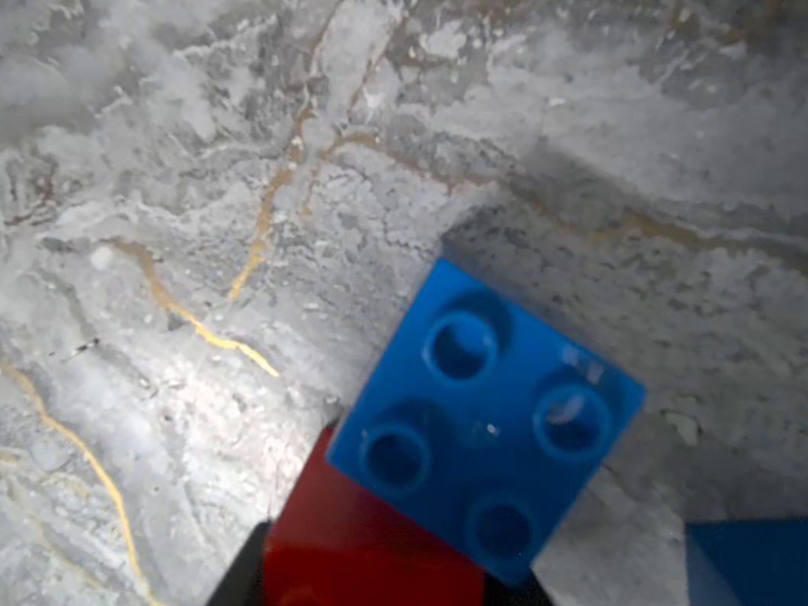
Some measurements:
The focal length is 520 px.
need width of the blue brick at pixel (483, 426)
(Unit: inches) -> 1.2 in
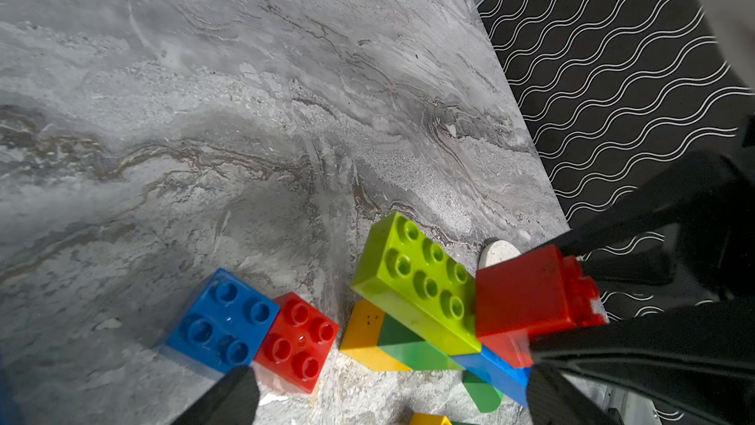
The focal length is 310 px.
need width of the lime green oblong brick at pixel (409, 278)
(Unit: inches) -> 1.3 in
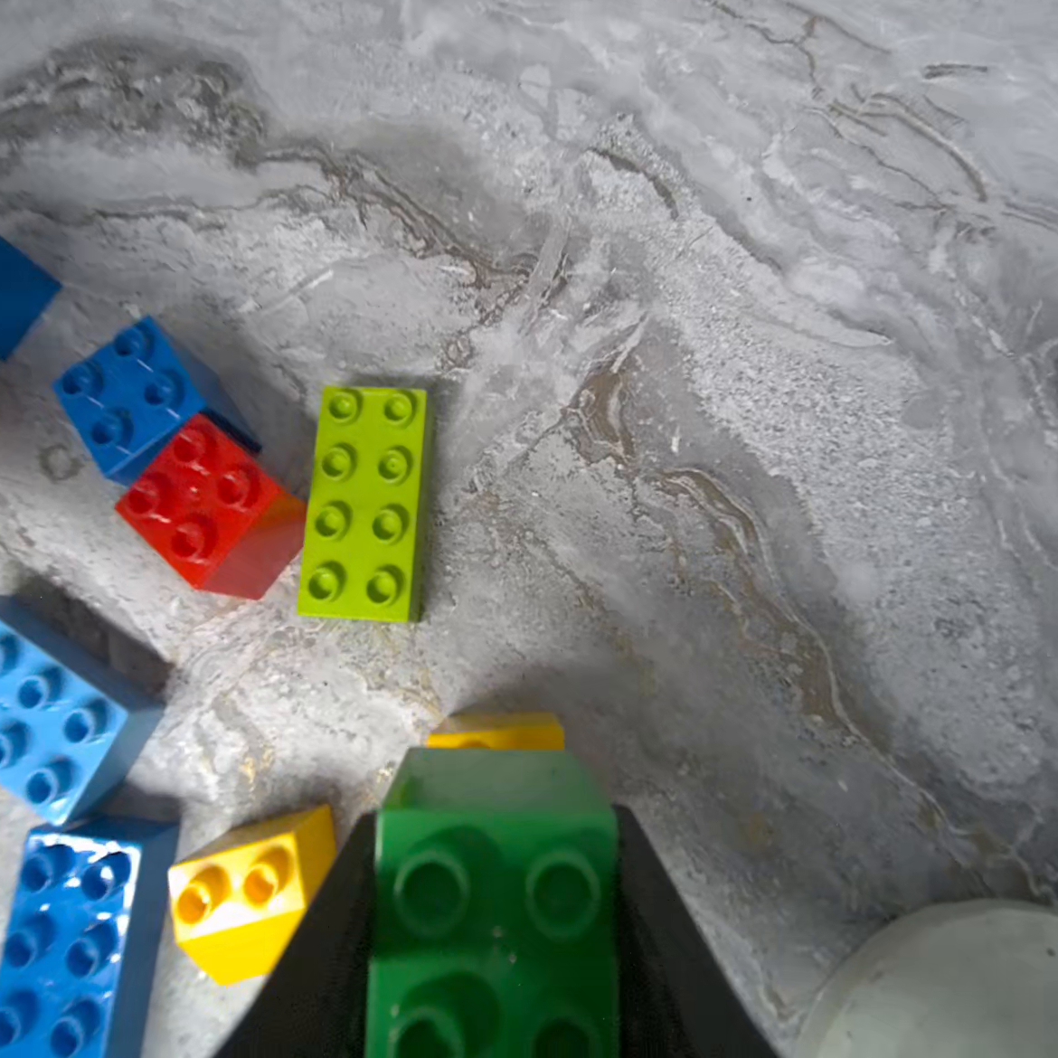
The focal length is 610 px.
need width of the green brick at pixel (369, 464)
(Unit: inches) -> 1.3 in
